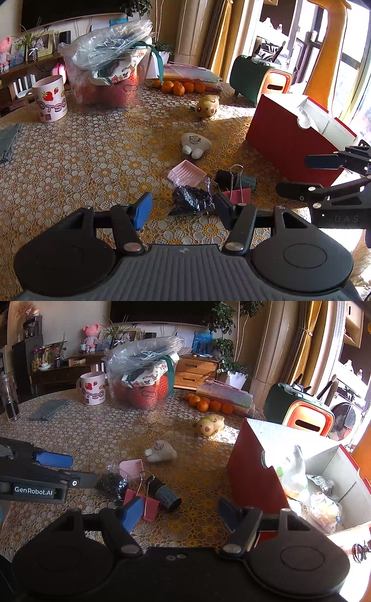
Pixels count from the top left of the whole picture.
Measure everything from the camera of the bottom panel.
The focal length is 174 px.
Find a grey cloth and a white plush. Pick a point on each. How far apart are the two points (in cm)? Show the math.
Grey cloth: at (50, 412), depth ≈ 40.5 cm
White plush: at (161, 452), depth ≈ 30.6 cm
Difference across the image ≈ 39.2 cm
Depth difference = 40.5 − 30.6 = 9.9 cm
Distance = √(difference across the image² + depth difference²) = √(39.2² + 9.9²) = 40.4 cm
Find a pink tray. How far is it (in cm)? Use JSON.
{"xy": [131, 467], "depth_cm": 29.2}
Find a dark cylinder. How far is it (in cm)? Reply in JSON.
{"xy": [166, 494], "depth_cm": 23.6}
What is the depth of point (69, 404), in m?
0.469
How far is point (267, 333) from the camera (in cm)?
116.1
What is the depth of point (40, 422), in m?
0.379
